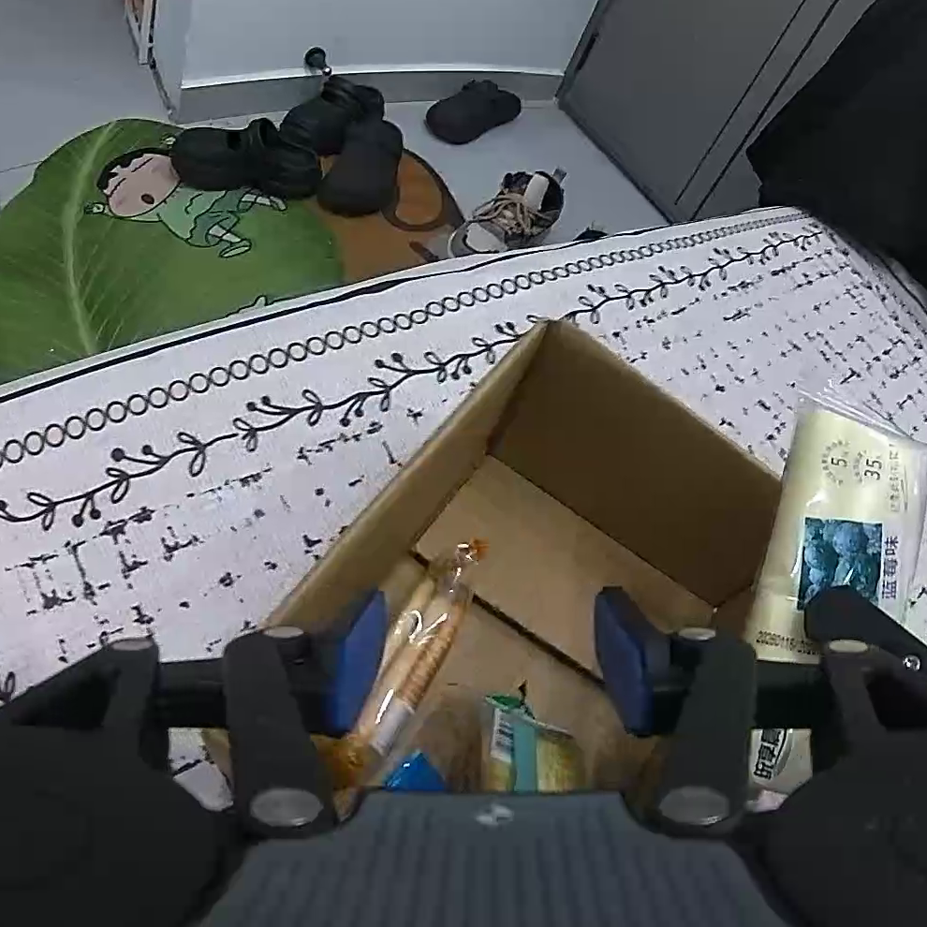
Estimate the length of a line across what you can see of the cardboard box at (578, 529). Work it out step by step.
True span ≈ 14.8 cm
Opposite edges: (454, 687), (678, 402)
Span in pixels = √((678 - 454)² + (687 - 402)²) = 362 px
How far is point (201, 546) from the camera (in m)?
0.275
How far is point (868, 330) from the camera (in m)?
0.524
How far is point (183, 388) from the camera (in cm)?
30.5
